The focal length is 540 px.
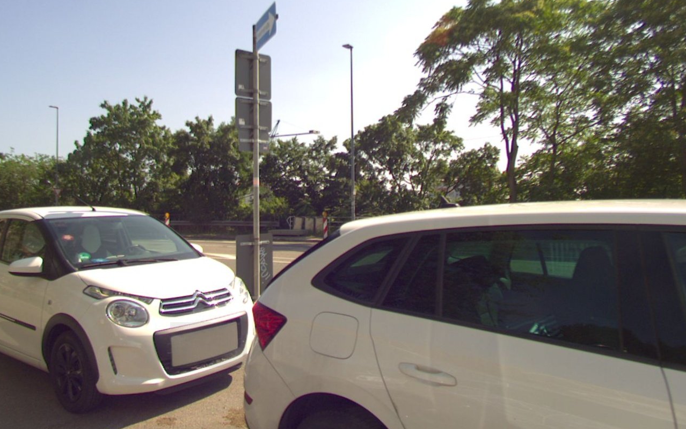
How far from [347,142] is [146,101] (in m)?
17.3

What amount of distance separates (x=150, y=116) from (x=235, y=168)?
10.7 m

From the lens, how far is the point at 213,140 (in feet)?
119

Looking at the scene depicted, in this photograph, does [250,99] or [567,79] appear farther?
[567,79]

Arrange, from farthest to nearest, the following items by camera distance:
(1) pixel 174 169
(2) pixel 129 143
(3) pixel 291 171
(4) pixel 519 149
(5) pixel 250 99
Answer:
(2) pixel 129 143, (1) pixel 174 169, (3) pixel 291 171, (4) pixel 519 149, (5) pixel 250 99

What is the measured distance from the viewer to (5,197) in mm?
49408

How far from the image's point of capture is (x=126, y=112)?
4117 centimetres

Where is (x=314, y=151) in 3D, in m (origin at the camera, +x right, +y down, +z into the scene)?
(-1.83, -3.80, 32.97)

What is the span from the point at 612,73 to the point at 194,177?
81.3ft

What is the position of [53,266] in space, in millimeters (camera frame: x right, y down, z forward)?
(-2831, 496, 4934)

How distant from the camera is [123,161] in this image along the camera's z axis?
43.3 metres

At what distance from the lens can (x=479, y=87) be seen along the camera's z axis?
28069 mm

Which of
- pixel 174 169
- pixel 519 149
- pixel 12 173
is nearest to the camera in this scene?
pixel 519 149

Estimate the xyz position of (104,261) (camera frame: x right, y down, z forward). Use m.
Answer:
(-2.58, 0.50, 5.54)

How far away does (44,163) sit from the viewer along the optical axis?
51658 mm

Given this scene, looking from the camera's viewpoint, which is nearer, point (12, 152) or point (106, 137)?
point (106, 137)

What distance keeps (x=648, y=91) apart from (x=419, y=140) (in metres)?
13.0

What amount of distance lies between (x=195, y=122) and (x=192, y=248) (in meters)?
30.9

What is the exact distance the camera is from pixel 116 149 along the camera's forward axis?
4027cm

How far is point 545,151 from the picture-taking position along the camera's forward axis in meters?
33.9

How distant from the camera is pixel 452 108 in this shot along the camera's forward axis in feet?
90.5

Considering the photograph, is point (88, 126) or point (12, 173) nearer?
point (88, 126)

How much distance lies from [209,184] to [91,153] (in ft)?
40.6
